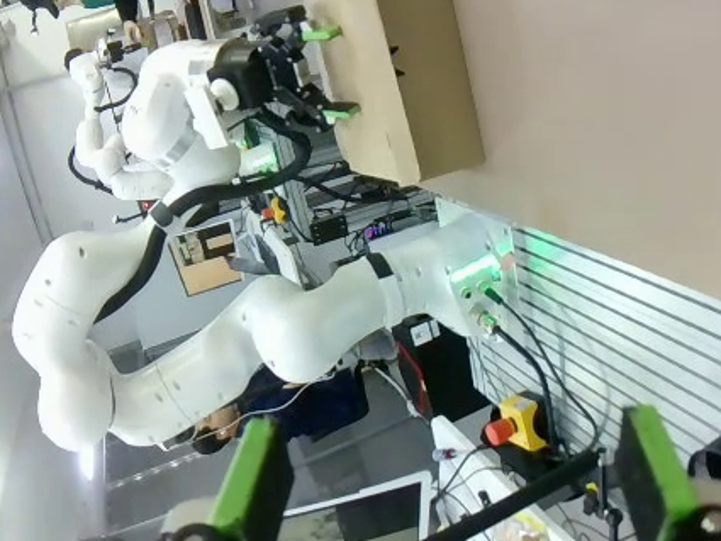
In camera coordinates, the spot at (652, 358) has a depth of 651 mm.
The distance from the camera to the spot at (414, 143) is 568 mm.
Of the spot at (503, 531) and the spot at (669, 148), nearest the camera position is the spot at (669, 148).
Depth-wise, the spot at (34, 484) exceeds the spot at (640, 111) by 2761 mm.
